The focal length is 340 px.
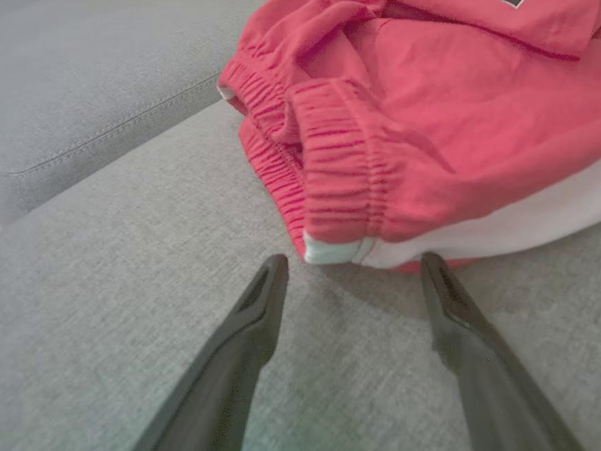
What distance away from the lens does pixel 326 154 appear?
9.8 cm

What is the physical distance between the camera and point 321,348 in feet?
0.319

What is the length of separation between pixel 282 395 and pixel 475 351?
0.171 ft

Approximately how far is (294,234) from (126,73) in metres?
0.395

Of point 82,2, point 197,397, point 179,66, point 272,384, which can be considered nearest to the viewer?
point 197,397

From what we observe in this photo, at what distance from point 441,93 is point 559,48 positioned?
0.064m

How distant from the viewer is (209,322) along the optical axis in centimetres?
11.3

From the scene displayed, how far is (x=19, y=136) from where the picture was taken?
0.385 meters

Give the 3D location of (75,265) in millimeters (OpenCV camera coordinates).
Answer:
(-94, 17, 156)

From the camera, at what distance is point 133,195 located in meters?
0.189

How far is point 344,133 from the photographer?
100 millimetres

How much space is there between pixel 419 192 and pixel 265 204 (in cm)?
7.5

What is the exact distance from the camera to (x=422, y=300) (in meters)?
0.099

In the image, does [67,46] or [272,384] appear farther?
[67,46]

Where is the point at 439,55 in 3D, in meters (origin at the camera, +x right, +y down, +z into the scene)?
(0.067, -0.082, 0.157)

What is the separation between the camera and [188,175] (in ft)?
0.608

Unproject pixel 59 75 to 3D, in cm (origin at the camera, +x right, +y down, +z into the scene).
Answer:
(-28.4, -17.9, 44.4)

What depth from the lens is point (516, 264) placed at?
100 mm

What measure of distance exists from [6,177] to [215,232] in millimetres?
347

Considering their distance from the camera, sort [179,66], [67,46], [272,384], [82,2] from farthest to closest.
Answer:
[82,2], [67,46], [179,66], [272,384]

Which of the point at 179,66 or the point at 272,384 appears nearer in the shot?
the point at 272,384

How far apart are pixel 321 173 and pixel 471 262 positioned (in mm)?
58

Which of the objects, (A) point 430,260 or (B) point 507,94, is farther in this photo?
(B) point 507,94
